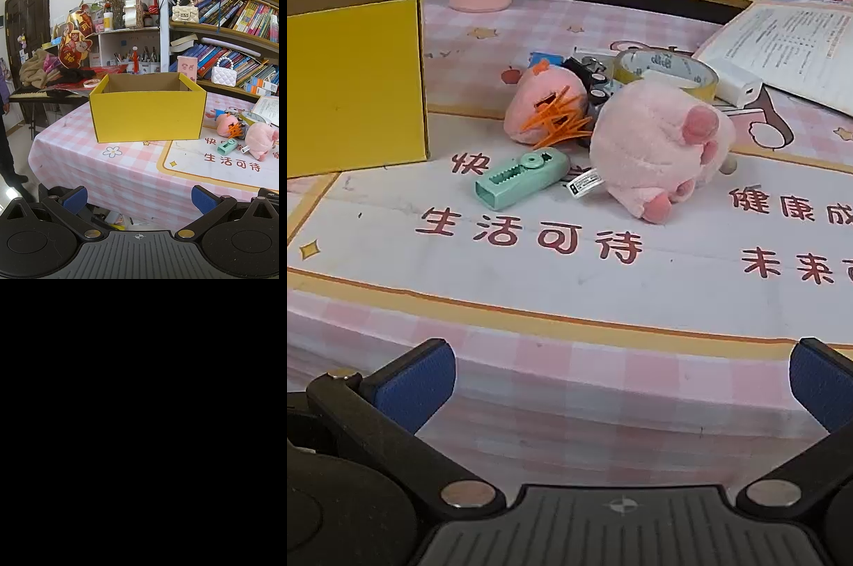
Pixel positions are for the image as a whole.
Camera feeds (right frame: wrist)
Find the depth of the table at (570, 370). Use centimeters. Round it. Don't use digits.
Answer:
twenty-four centimetres
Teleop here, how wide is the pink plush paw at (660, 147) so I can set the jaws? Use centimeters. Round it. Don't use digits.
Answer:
eight centimetres
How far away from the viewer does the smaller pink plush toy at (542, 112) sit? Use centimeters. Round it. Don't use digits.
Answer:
thirty-six centimetres
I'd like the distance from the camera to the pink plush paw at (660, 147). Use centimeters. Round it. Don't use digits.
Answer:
thirty-one centimetres
